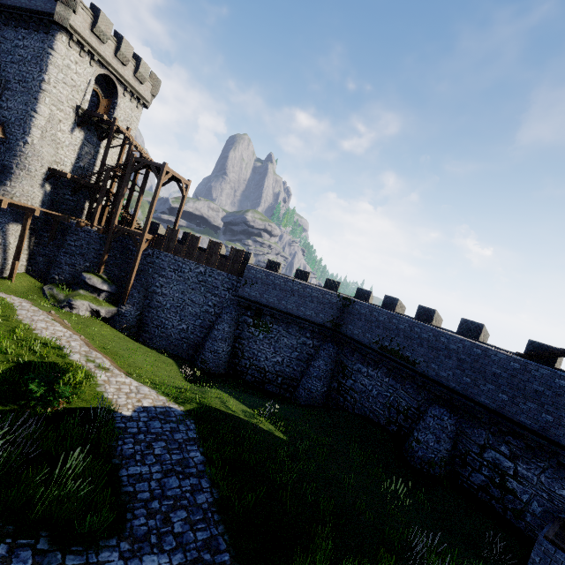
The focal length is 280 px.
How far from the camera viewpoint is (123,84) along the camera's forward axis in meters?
28.0

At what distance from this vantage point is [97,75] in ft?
87.7

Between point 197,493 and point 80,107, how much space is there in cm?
3071

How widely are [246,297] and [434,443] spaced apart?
1484cm

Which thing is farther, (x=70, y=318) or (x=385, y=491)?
(x=70, y=318)

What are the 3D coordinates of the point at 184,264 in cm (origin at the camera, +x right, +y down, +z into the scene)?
(-817, -152, 2367)

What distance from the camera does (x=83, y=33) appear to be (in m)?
22.9

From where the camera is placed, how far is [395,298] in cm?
2247

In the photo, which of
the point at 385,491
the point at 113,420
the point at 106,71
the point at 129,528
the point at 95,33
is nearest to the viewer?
the point at 129,528

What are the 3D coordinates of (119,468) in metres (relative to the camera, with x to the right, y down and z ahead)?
(-4.82, 5.50, 8.37)

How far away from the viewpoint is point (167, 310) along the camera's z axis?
2394 centimetres

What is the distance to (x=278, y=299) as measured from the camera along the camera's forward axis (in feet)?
71.5

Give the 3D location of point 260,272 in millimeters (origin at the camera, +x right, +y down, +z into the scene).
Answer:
(-1688, -792, 22047)

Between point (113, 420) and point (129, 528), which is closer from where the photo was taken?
point (129, 528)

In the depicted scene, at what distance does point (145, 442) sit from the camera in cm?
962

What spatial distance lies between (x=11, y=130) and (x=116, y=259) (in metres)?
12.6

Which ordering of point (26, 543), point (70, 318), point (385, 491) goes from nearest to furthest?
point (26, 543) → point (385, 491) → point (70, 318)

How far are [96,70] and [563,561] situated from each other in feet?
135

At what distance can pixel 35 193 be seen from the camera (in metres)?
23.1

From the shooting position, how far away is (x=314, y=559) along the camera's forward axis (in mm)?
7477

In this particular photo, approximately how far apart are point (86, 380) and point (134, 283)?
13.2 meters

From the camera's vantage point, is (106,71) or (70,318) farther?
(106,71)

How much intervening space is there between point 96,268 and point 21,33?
19.2m
